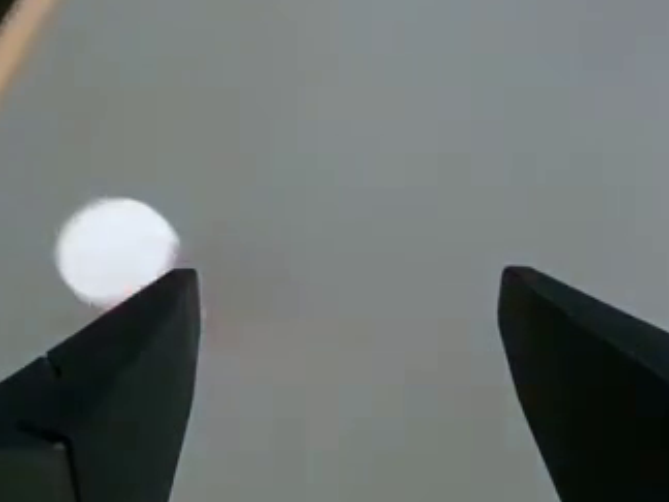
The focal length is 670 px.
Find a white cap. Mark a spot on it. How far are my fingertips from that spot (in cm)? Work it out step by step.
Where the fingertips would meet: at (368, 306), depth ≈ 10.9 cm
White cap: at (116, 253), depth ≈ 15.4 cm
Forward = object depth - fingertip depth = 15.4 - 10.9 = 4.5 cm
Right of the fingertips ≈ -5.3 cm
Down from the fingertips ≈ -0.5 cm
Distance = sqrt(forward^2 + right^2 + down^2) = sqrt(4.5^2 + (-5.3)^2 + (-0.5)^2) = 7.0 cm
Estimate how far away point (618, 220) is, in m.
0.22
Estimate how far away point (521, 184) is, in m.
0.23
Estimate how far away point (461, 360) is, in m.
0.20
